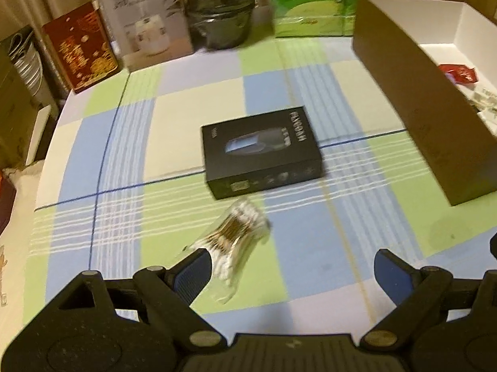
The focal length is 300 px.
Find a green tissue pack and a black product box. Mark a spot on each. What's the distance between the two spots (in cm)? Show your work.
Green tissue pack: at (314, 16), depth ≈ 48.8 cm
Black product box: at (262, 154), depth ≈ 31.5 cm
Offset across the image ≈ 28.2 cm
Depth offset = 48.8 - 31.5 = 17.3 cm
Total distance = √(offset across the image² + depth offset²) = √(28.2² + 17.3²) = 33.1 cm
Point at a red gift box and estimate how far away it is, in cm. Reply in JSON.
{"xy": [84, 46], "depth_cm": 40.0}
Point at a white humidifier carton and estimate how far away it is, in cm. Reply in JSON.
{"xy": [149, 16], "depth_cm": 41.4}
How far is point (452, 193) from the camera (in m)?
0.31
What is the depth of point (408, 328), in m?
0.06
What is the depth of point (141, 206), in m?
0.33
